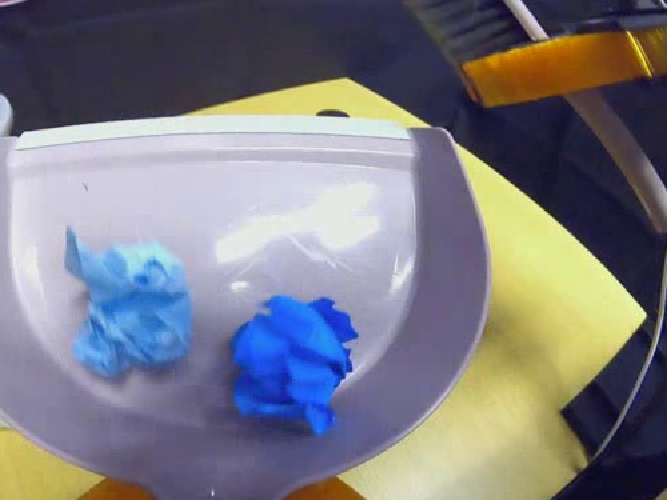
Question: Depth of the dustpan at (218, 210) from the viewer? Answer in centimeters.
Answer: 14.2 cm

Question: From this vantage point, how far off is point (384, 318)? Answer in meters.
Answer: 0.149 m

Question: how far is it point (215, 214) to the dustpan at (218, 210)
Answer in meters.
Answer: 0.002 m

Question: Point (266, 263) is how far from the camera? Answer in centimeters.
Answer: 14.4 cm

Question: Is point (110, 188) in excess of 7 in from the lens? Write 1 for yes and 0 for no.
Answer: 0

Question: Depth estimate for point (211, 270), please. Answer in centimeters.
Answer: 13.9 cm

